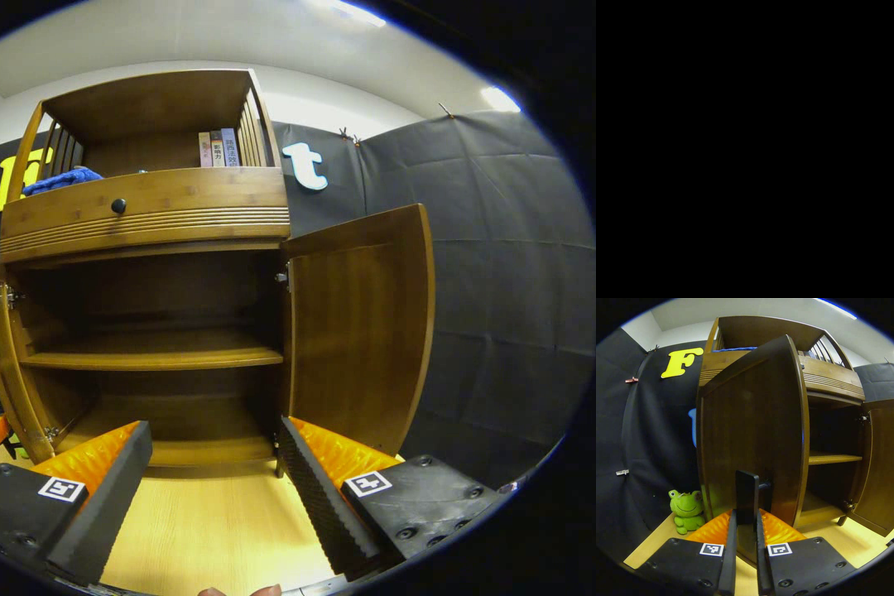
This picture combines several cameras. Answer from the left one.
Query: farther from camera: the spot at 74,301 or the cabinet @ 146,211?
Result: spot at 74,301
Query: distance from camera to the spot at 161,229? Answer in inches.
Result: 14.9
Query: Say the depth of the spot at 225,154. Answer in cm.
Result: 63.1
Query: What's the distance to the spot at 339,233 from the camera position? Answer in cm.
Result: 30.4
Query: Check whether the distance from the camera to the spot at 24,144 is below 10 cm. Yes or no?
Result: No
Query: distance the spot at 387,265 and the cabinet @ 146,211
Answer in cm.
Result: 37.5
